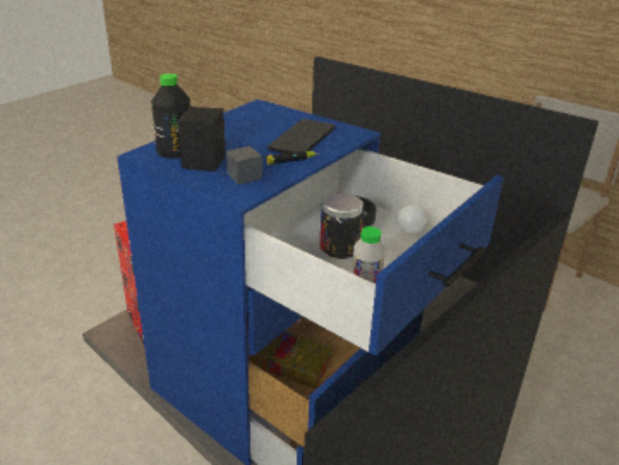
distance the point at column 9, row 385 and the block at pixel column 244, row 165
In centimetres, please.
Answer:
197.0 cm
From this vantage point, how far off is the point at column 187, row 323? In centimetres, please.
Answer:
112.3 cm
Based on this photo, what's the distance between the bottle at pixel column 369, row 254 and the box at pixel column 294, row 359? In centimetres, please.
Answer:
36.3 cm
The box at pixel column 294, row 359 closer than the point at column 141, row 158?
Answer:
No
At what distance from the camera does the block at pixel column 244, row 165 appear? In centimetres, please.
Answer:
94.7 cm
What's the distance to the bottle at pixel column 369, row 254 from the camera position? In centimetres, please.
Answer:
93.3 cm
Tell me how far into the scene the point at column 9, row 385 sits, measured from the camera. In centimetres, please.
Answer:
235.6 cm
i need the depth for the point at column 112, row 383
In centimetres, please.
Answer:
240.3 cm
